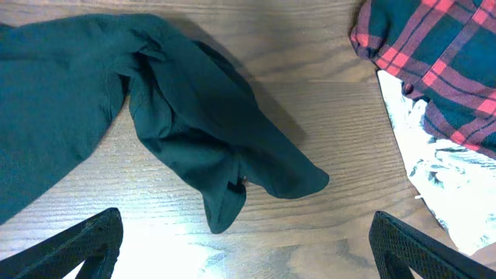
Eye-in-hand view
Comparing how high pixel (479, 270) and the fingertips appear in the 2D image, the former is lower.
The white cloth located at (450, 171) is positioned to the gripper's right.
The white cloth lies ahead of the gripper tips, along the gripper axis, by 15.2 cm.
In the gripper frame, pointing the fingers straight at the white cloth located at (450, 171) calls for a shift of 21.3 cm right and 6.9 cm down.
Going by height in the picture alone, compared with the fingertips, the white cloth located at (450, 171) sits higher.
